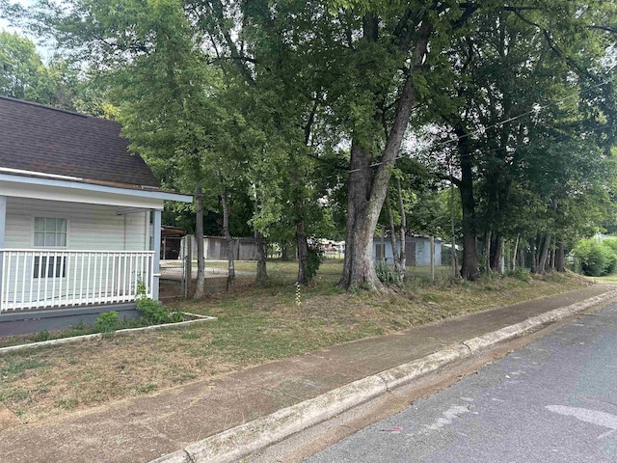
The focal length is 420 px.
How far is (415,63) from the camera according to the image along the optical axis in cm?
1109

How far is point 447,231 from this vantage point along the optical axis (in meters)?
21.0

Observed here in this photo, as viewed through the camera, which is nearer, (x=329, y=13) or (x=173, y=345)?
(x=173, y=345)

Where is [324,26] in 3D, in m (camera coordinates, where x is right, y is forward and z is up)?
(0.45, 11.71, 5.74)

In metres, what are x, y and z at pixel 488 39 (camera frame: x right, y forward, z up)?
(6.67, 15.51, 7.13)

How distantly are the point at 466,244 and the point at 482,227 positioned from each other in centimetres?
111

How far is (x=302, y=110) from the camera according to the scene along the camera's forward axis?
12.6 meters

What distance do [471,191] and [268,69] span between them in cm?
985

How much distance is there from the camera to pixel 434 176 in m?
16.7

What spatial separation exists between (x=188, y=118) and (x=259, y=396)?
7470mm

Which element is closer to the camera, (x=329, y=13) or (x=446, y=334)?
(x=446, y=334)

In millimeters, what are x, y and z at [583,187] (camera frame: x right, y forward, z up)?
(11838, 17984, 1887)

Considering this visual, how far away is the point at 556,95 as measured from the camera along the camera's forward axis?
13.9 meters

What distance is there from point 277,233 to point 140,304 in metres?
5.82

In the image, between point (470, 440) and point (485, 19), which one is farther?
point (485, 19)

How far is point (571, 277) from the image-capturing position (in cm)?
2597

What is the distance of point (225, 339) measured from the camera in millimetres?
6957

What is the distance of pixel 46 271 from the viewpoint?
7.43 metres

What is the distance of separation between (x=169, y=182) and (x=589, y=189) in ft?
56.8

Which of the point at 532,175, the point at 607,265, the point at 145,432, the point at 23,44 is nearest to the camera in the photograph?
the point at 145,432

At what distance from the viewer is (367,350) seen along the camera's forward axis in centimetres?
664

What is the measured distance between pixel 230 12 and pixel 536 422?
12.3m

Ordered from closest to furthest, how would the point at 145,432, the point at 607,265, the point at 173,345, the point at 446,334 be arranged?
the point at 145,432
the point at 173,345
the point at 446,334
the point at 607,265
